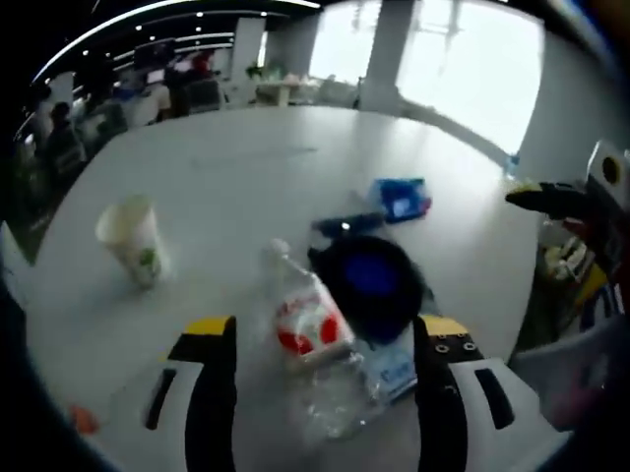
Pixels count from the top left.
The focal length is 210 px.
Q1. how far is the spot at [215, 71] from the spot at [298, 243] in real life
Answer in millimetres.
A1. Roughly 5548 mm.

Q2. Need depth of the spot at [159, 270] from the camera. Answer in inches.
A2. Roughly 6.7 in.

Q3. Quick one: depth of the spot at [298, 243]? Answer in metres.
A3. Roughly 0.254 m.

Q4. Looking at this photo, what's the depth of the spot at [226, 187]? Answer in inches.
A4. Roughly 12.5 in.

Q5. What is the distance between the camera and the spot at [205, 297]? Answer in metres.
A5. Roughly 0.176 m.

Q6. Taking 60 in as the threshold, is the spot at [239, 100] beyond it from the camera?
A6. Yes.

